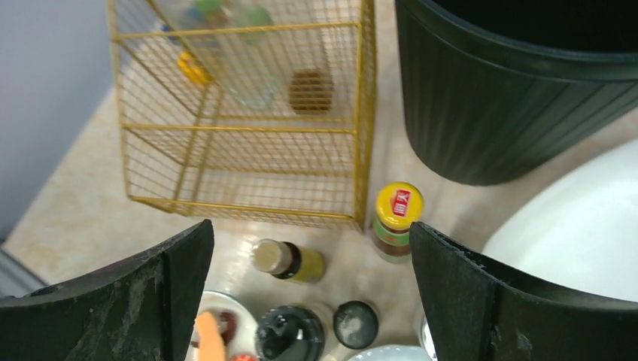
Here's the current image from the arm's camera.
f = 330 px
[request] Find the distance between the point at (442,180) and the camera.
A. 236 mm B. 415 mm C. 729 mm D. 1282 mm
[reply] B.
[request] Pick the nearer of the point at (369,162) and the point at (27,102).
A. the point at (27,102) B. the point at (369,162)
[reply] B.
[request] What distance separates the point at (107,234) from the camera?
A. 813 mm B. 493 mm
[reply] B.
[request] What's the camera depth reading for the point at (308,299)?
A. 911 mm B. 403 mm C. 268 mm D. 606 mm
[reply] B.
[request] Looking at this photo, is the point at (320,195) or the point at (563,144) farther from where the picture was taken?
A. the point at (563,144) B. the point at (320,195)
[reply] B.
